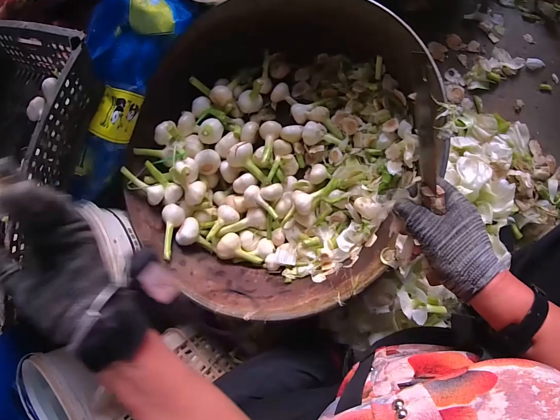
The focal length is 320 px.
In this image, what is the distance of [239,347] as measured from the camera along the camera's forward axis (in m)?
0.746

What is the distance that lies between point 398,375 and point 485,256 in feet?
0.485

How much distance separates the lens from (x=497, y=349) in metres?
0.226

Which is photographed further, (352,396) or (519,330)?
(352,396)

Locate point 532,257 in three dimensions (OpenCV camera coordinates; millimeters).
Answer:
(320, 55, 308)

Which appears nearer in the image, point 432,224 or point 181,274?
point 432,224

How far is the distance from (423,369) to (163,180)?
60.2 centimetres

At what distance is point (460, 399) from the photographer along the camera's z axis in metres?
0.174

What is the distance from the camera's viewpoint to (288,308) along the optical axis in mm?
519

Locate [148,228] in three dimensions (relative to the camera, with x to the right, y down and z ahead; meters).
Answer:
(-0.277, 0.030, 0.619)

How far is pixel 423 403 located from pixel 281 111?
0.662 meters

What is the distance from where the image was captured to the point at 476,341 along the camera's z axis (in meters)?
0.258

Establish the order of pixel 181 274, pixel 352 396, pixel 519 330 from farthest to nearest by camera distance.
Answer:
pixel 181 274, pixel 352 396, pixel 519 330

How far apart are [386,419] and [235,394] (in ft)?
0.919

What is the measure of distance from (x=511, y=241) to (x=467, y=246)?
427 millimetres

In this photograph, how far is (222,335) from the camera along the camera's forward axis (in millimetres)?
764

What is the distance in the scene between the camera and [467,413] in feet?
0.522

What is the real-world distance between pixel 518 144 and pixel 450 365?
551mm

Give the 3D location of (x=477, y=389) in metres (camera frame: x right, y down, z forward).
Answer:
(0.140, 0.133, 0.172)

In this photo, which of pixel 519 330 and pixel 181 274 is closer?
pixel 519 330

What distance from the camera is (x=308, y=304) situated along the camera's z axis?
0.514m

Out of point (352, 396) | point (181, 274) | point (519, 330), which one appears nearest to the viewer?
point (519, 330)

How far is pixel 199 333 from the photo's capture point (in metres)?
0.756
